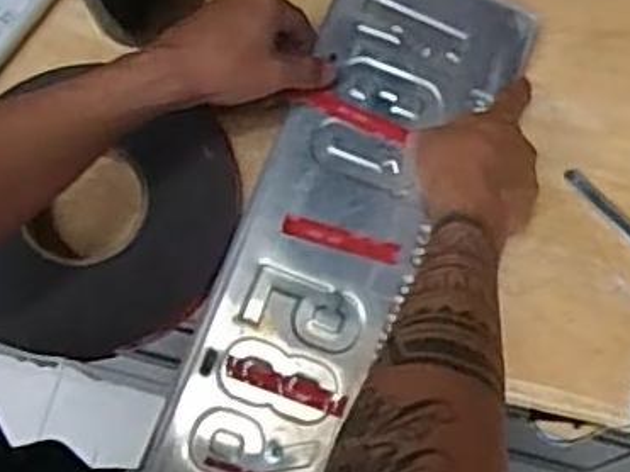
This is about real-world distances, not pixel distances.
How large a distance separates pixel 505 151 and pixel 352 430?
0.207 metres

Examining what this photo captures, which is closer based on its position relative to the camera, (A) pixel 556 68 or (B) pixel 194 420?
(B) pixel 194 420

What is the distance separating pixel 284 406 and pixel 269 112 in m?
0.191

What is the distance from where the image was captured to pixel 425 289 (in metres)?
0.453

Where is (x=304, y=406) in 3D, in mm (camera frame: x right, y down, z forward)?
(-6, 102, 587)

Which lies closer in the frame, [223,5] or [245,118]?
[223,5]

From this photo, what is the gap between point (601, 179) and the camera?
2.052ft

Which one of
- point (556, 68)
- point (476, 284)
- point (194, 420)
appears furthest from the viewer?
point (556, 68)

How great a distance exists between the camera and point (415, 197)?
0.620 meters

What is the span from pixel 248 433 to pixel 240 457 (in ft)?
0.047

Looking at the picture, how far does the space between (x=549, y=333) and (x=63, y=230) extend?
0.311 m

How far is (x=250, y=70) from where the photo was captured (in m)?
0.544

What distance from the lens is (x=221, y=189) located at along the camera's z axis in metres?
0.615

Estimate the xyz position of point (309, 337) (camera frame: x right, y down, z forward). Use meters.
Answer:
(-0.003, 0.062, 0.596)

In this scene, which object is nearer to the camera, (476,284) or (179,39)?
(476,284)

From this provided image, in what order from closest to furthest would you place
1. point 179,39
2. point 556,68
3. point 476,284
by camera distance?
point 476,284 < point 179,39 < point 556,68

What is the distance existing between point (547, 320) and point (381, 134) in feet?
0.522

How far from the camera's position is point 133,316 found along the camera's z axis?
1.980ft

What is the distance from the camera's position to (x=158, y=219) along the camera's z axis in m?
0.610

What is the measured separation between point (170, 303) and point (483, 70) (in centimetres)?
25.6

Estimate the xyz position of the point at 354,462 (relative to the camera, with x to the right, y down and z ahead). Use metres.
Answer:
(0.016, 0.090, 0.389)

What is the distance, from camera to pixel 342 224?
24.13 inches

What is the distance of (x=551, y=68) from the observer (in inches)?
25.43
